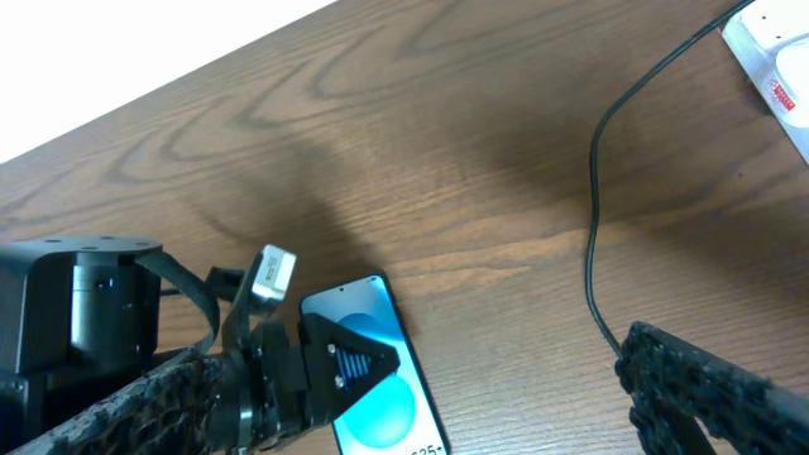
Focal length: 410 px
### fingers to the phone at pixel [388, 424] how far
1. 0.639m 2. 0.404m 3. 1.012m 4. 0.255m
4

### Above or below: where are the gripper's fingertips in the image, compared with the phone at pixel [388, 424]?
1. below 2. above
2

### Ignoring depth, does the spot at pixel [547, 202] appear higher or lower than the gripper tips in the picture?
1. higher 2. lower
1

